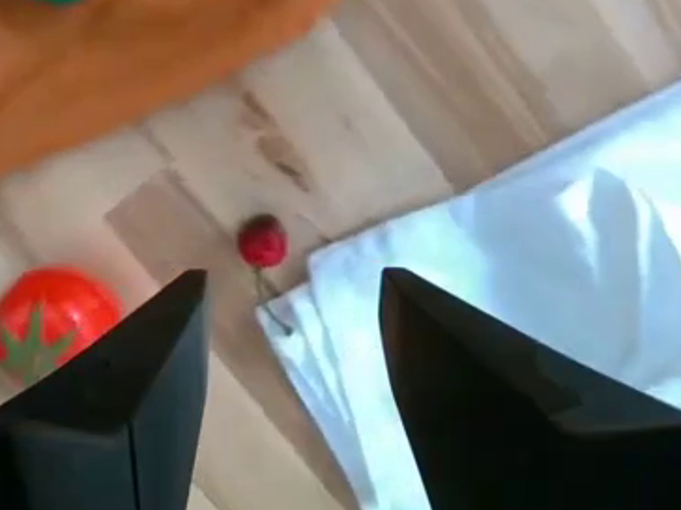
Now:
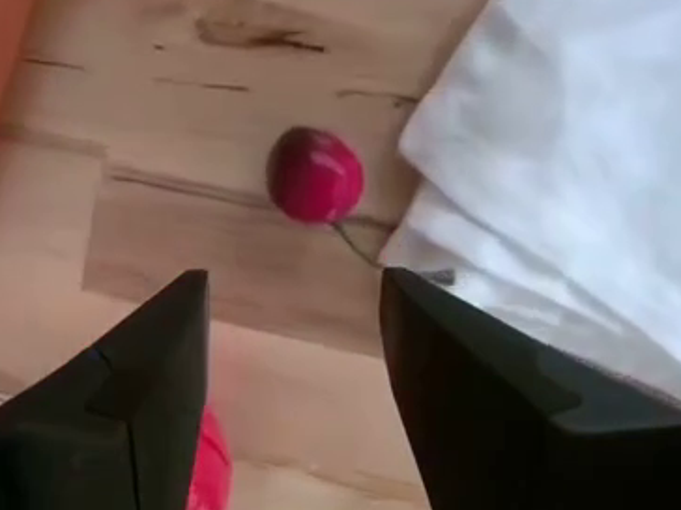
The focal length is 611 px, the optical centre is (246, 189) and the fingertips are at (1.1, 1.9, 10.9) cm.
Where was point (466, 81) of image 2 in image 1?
[355, 249]
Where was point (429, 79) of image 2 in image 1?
[340, 237]
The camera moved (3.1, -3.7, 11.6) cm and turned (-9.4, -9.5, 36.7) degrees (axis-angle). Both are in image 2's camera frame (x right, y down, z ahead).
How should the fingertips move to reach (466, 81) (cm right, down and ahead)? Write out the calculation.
Match in image 1: (355, 249)
Lens distortion: small
Corrected for the turn = (355, 249) rotated by (9.4, 9.5, -36.7) degrees = (441, 42)
Shift in y = 42 - 81 = -39 px
Pixels from centre = 42 - 189 = -147 px
Depth = (focal length × move down - pixels from centre × move ahead) / shift = (611 × (-3.7) - (-147) × 11.6) / (-39) = (-2260.7 - (-1705.2)) / (-39) = -555.5 / (-39) = 14.2 cm
Right of the camera = (x - centre x) × depth / focal length = (466 - 246) × 14.2 / 611 = 5.1 cm
Down from the camera = (y - centre y) × depth / focal length = (81 - 189) × 14.2 / 611 = -2.5 cm
From the fingertips = (right, down, depth) - fingertips = (5.1, -2.5, 14.2) - (1.1, 1.9, 10.9) = (4.0, -4.4, 3.3) cm
Would the fingertips close on that exact spot? no
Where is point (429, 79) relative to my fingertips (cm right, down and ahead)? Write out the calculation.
Match in image 1: (340, 237)
Lens distortion: small
Corrected for the turn = (340, 237) rotated by (9.4, 9.5, -36.7) degrees = (421, 41)
Shift in y = 41 - 79 = -38 px
Pixels from centre = 41 - 189 = -148 px
Depth = (focal length × move down - pixels from centre × move ahead) / shift = (611 × (-3.7) - (-148) × 11.6) / (-38) = (-2260.7 - (-1716.8)) / (-38) = -543.9 / (-38) = 14.3 cm
Right of the camera = (x - centre x) × depth / focal length = (429 - 246) × 14.3 / 611 = 4.3 cm
Down from the camera = (y - centre y) × depth / focal length = (79 - 189) × 14.3 / 611 = -2.6 cm
From the fingertips = (right, down, depth) - fingertips = (4.3, -2.6, 14.3) - (1.1, 1.9, 10.9) = (3.2, -4.5, 3.4) cm
Would the fingertips close on that exact spot? no
